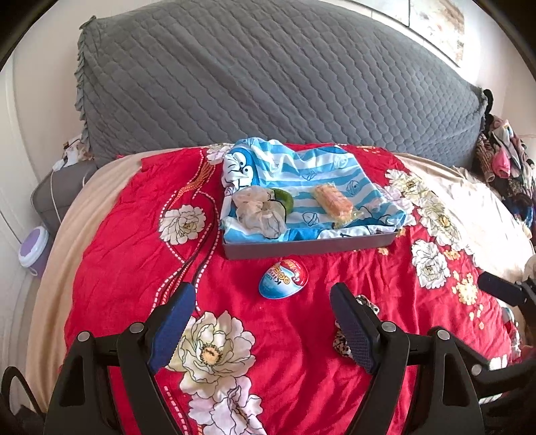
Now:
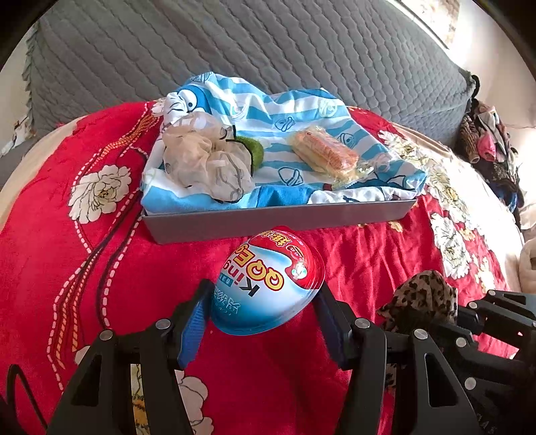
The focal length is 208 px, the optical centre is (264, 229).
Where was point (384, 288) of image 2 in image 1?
[365, 291]
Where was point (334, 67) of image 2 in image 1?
[352, 110]
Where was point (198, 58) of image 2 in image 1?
[239, 109]
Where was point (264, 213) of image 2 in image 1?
[292, 244]
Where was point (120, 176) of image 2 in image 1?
[197, 214]
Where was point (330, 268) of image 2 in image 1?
[329, 276]
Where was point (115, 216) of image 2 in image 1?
[198, 241]
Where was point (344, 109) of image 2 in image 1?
[354, 160]
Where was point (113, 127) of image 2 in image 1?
[179, 171]
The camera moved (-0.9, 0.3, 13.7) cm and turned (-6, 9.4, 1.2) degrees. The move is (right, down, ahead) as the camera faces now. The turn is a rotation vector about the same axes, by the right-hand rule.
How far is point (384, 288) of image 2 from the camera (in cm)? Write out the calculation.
In image 1: (365, 291)
Lens distortion: too large to triangulate
Estimated depth ≈ 16.8 cm
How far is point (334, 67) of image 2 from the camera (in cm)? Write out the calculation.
In image 1: (352, 110)
Lens distortion: too large to triangulate
Estimated depth ≈ 46.9 cm
